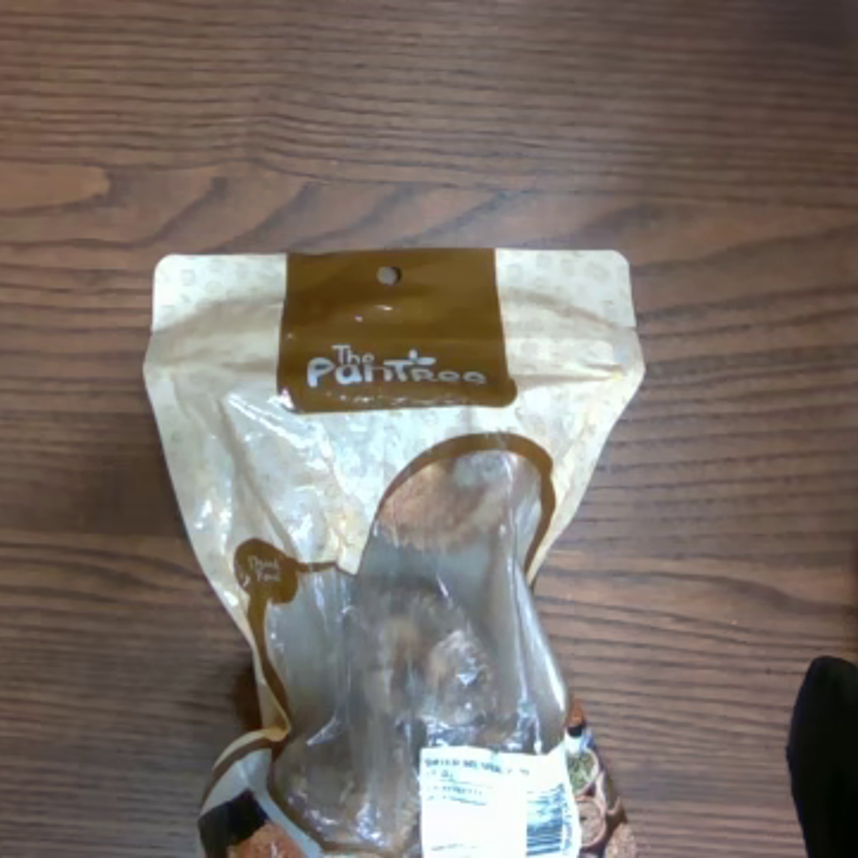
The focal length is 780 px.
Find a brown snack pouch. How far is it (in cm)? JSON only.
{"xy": [396, 384], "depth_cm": 22.7}
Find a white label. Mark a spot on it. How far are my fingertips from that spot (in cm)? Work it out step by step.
Where the fingertips would meet: at (339, 704), depth ≈ 9.5 cm
White label: at (496, 797), depth ≈ 22.9 cm
Ahead = object depth - fingertip depth = 22.9 - 9.5 = 13.4 cm
Right of the fingertips ≈ 4.5 cm
Down from the fingertips ≈ 7.6 cm
Total distance = sqrt(ahead^2 + right^2 + down^2) = sqrt(13.4^2 + 4.5^2 + 7.6^2) = 16.0 cm
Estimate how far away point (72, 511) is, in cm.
25.9
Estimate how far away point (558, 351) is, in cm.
23.8
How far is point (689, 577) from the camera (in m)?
0.259
